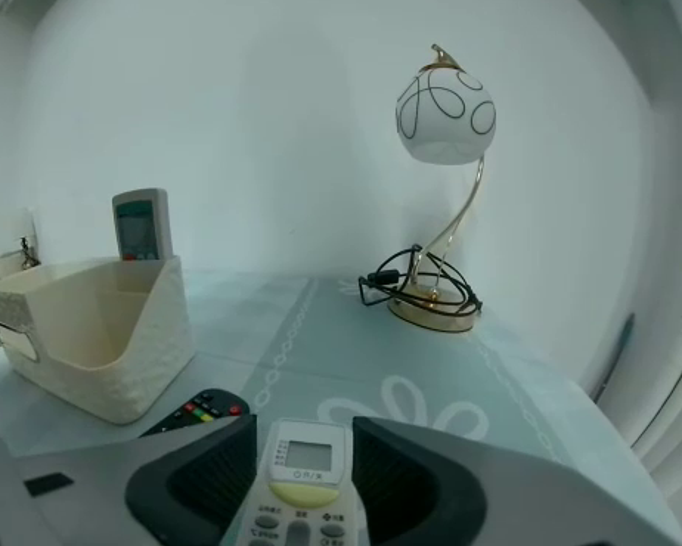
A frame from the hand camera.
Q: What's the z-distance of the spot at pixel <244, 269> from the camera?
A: I'd estimate 21.2 inches.
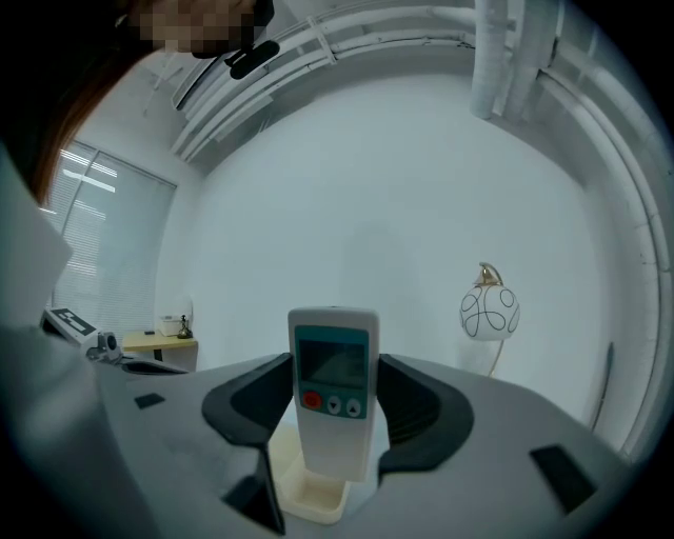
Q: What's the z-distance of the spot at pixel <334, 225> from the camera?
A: I'd estimate 26.0 inches.
